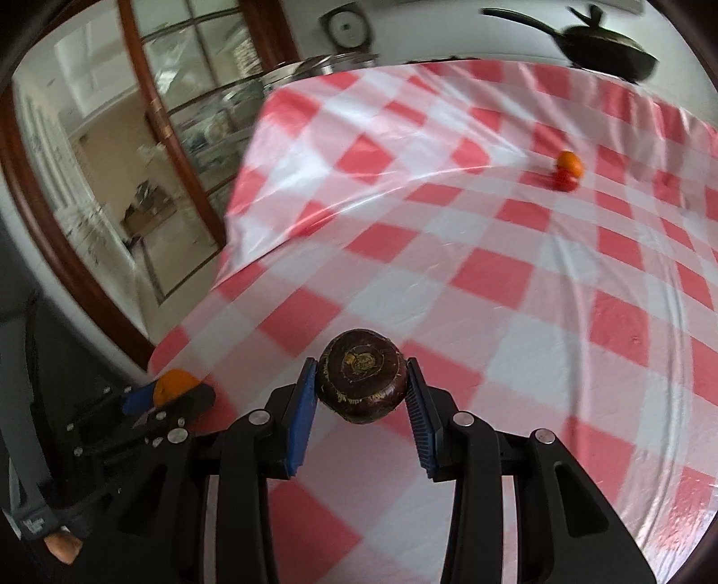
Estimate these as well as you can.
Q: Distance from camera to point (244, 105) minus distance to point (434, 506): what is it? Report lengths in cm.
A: roughly 102.5 cm
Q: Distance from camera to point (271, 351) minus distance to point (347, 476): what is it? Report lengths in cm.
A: roughly 7.4 cm
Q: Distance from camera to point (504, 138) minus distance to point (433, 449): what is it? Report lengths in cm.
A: roughly 27.9 cm
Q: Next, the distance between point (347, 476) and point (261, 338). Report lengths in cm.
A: roughly 12.8 cm
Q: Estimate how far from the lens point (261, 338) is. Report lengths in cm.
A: roughly 21.0 cm
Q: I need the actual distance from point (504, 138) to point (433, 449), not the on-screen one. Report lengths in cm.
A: roughly 45.9 cm
